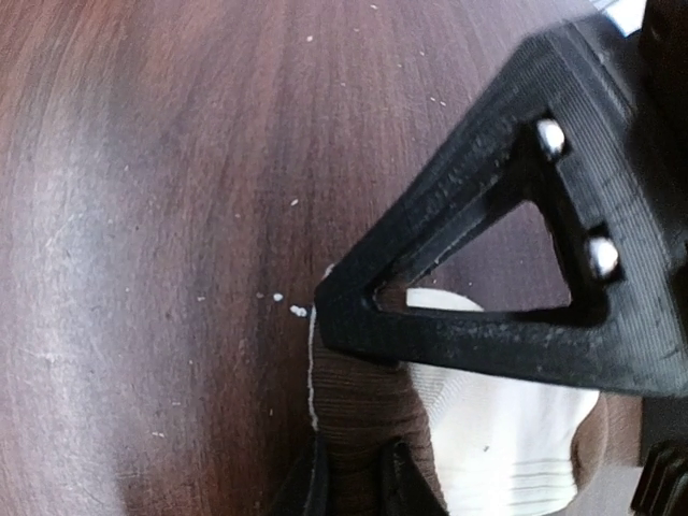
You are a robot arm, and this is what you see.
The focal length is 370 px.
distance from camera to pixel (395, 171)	127 millimeters
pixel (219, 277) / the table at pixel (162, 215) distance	23 millimeters
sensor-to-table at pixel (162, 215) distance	89 millimeters
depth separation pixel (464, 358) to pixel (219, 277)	28 millimeters
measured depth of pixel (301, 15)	124 millimeters
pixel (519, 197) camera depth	76 millimeters
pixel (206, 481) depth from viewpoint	79 millimeters
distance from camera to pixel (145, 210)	87 millimeters
